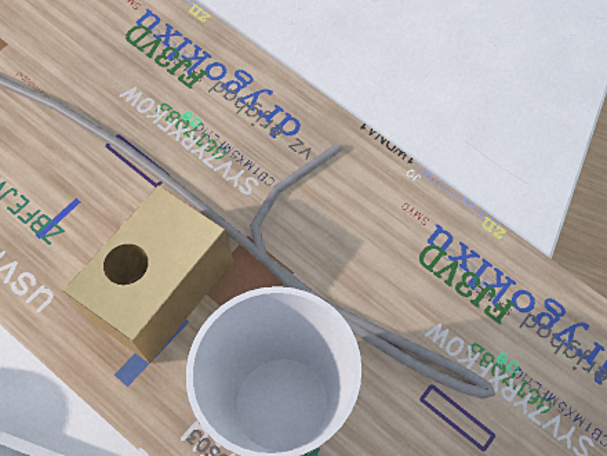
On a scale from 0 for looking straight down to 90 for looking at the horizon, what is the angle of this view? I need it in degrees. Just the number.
23
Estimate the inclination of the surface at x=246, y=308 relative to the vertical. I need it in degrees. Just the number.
9
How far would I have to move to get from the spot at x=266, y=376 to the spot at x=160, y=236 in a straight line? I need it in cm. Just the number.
9.5
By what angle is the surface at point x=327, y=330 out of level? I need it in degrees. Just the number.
82
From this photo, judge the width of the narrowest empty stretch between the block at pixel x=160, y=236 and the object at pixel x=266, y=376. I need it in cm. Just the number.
3.9
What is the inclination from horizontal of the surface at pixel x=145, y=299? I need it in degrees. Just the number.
0
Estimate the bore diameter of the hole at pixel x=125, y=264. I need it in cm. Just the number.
2.3
